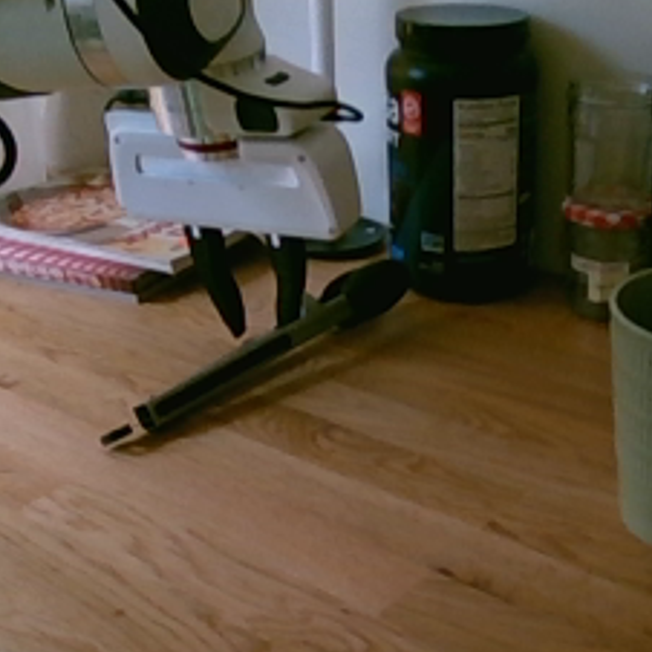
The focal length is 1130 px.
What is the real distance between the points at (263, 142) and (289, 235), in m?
0.076
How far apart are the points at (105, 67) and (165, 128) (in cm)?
11.4
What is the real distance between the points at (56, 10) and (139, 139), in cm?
18.1
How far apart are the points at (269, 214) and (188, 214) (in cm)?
7.5
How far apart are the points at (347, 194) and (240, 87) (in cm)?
9.9
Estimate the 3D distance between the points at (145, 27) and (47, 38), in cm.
6.3
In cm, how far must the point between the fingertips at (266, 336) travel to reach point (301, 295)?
5.8
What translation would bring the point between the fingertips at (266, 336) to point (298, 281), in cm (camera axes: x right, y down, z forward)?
3.3, -3.5, -5.1
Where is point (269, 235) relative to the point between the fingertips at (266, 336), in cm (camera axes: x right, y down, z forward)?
1.5, -6.5, -7.4
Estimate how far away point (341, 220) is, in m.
0.792
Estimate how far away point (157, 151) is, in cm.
82.5
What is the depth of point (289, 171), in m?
0.785
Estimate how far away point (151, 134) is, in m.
0.818
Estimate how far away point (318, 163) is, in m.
0.765
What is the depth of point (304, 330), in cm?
88.7
